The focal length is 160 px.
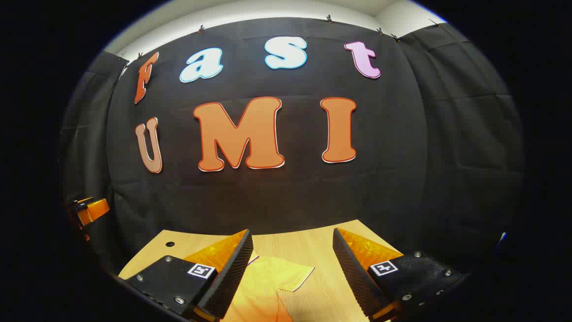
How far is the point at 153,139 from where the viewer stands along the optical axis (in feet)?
1.719

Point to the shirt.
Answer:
[260,296]

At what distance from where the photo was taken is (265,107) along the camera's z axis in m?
0.571

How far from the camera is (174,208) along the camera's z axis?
588mm

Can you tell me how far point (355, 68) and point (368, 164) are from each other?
1.748 feet

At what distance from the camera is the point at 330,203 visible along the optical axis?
0.675 m

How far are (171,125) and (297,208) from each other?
2.287 ft

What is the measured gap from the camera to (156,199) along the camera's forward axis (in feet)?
1.843

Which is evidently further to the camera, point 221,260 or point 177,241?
point 177,241

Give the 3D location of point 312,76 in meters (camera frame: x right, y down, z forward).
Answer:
(0.112, -0.406, 0.571)

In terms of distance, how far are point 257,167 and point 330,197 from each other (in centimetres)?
35.2

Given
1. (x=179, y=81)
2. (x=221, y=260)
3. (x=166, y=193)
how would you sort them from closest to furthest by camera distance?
(x=221, y=260) < (x=179, y=81) < (x=166, y=193)

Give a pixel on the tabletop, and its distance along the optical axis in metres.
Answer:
(170, 244), 0.502 metres

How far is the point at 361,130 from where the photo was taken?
0.627 metres

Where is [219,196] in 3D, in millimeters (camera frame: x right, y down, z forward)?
(-284, 168, 613)

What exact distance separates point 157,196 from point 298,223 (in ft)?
2.331

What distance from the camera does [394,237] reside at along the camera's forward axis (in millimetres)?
710

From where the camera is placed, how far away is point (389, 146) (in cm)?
65.2

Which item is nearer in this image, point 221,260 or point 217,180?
point 221,260
